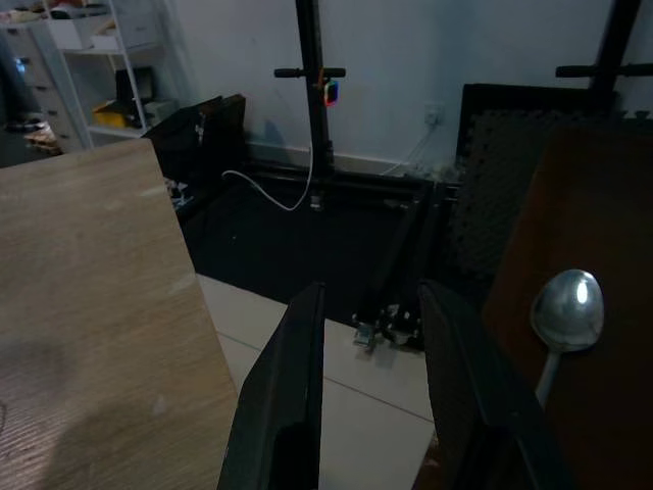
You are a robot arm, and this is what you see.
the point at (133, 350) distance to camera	271 mm
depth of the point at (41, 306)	308 mm
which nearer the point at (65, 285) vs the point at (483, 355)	the point at (483, 355)
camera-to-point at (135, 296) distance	314 mm
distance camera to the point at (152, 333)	284 mm
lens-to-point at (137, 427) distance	227 mm
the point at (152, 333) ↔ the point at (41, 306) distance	96 mm
